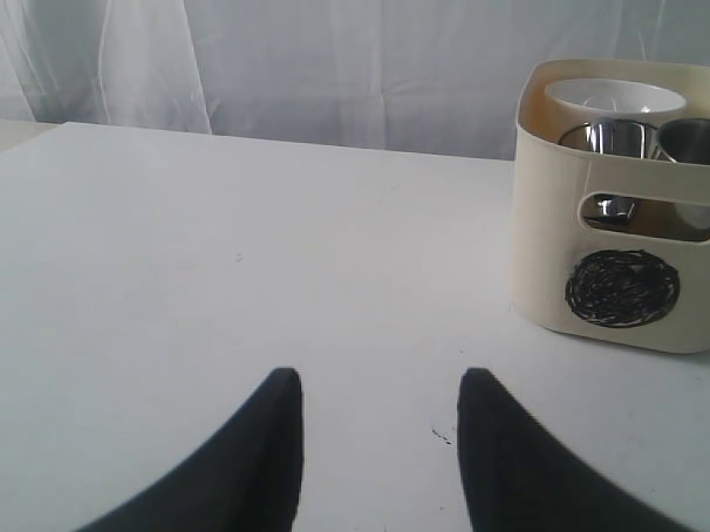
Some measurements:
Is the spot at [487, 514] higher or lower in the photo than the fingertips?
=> In the photo, the spot at [487, 514] appears lower than the fingertips.
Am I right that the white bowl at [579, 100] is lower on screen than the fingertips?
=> No.
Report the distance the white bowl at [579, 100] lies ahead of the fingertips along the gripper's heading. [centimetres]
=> 40.9 cm in the pointing direction.
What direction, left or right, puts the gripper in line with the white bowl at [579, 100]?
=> For the white bowl at [579, 100], it's right.
